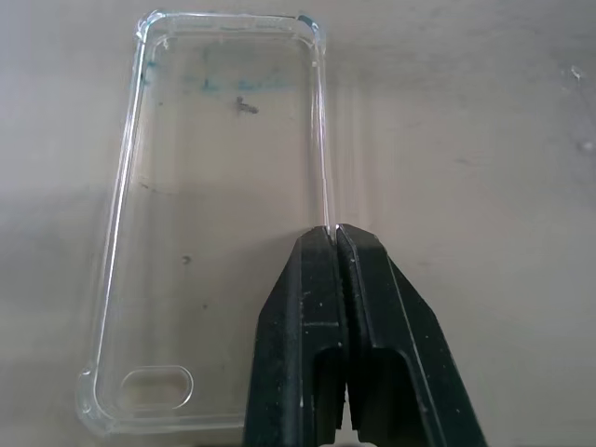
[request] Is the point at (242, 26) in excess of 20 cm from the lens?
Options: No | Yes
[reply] No
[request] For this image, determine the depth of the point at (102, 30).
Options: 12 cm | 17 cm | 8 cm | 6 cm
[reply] 12 cm
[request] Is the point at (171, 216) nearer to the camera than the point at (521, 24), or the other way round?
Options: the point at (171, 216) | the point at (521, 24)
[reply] the point at (171, 216)
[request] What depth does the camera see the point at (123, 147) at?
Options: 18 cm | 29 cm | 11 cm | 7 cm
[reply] 11 cm
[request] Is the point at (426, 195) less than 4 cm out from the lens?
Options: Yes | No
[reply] No
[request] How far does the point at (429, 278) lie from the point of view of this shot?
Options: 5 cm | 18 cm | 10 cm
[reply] 10 cm
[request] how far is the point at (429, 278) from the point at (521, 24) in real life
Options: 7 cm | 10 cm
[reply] 10 cm
